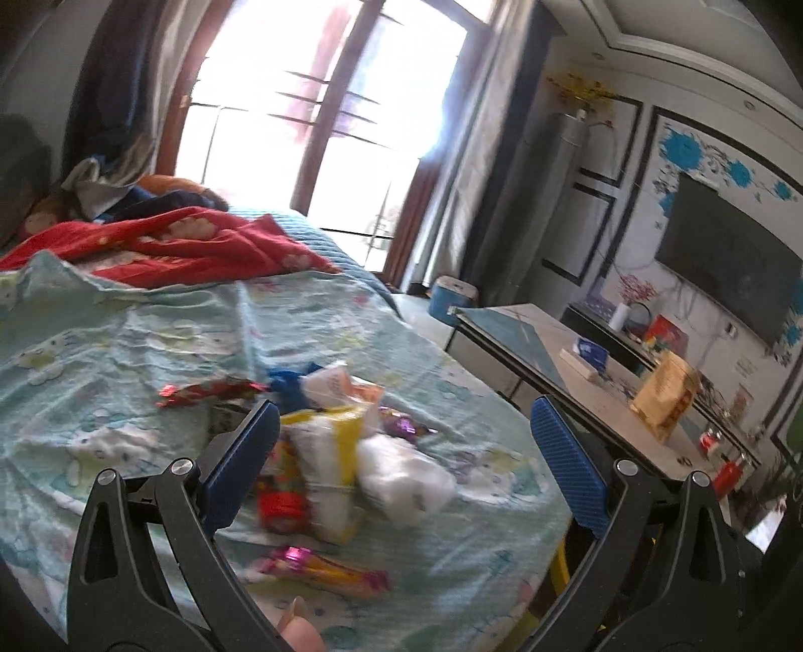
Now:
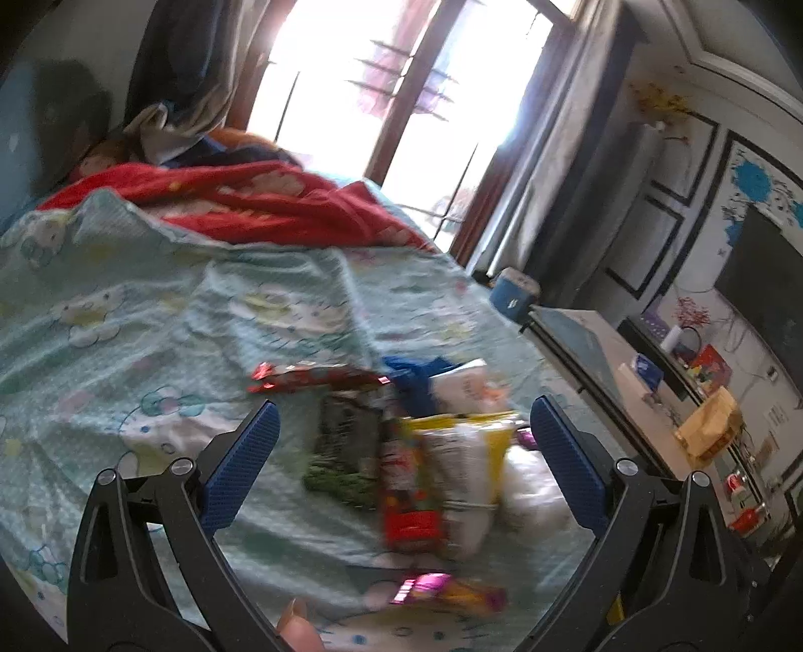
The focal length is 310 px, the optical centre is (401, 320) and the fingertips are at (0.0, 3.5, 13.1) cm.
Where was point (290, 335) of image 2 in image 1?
[194, 360]
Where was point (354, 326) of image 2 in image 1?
[244, 346]
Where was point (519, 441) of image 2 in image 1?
[386, 430]
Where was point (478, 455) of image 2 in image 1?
[326, 441]
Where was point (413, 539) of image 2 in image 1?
[280, 518]
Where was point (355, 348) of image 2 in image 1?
[243, 364]
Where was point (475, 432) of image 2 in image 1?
[326, 422]
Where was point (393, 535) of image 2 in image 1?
[264, 515]
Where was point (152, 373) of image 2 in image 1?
[89, 400]
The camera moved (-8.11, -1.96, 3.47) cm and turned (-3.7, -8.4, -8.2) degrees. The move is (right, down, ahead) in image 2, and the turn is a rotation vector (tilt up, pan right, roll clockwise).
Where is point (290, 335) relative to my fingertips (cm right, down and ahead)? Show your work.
Same point in image 1: (194, 360)
Lens distortion: too large to triangulate
Depth by eye ≈ 27.6 cm
Right of the camera ≈ -10.4 cm
Down from the camera ≈ 1.4 cm
From the fingertips = (right, down, depth) − fingertips = (-10.4, 1.4, 27.6) − (0.0, 3.5, 13.1) = (-10.4, -2.1, 14.5) cm
Would closing now pinch that exact spot? no
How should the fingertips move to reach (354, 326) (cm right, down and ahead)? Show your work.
Same point in image 1: (244, 346)
Lens distortion: too large to triangulate
Depth by eye ≈ 29.2 cm
Right of the camera = (x − centre x) × depth ÷ focal length = (354 − 401) × 29.2 ÷ 310 = -4.4 cm
Down from the camera = (y − centre y) × depth ÷ focal length = (326 − 320) × 29.2 ÷ 310 = 0.6 cm
From the fingertips = (right, down, depth) − fingertips = (-4.4, 0.6, 29.2) − (0.0, 3.5, 13.1) = (-4.4, -2.9, 16.1) cm
Would closing now pinch that exact spot? no
